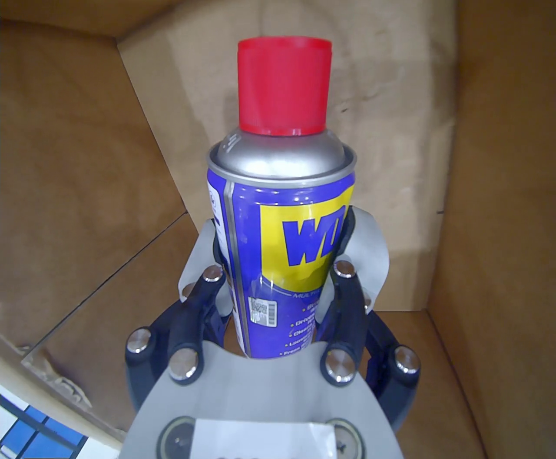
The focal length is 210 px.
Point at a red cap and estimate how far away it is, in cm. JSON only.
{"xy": [282, 74], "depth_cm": 6.1}
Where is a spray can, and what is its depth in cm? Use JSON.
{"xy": [280, 177], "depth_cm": 6.8}
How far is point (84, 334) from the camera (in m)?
0.11
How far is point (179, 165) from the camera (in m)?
0.18
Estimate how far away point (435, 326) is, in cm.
18.0
